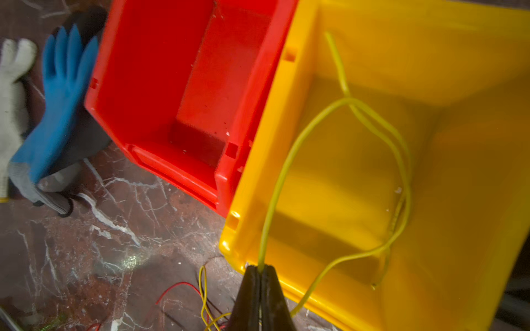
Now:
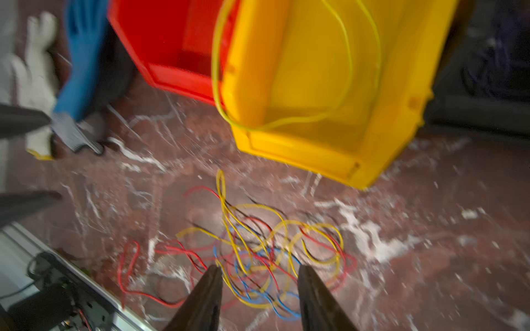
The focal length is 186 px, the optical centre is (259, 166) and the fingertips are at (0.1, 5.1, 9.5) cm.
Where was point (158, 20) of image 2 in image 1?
[149, 97]
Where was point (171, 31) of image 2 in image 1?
[164, 104]
